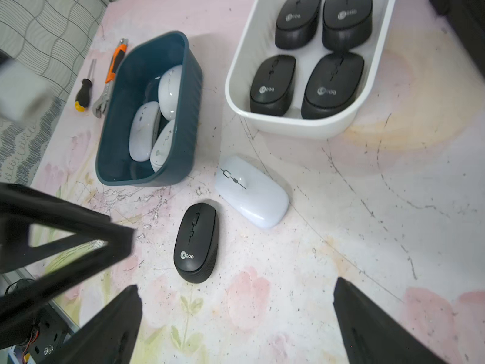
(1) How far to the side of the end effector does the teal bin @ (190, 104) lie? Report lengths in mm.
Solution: 75 mm left
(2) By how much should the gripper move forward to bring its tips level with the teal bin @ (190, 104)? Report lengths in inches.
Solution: 10.7 in
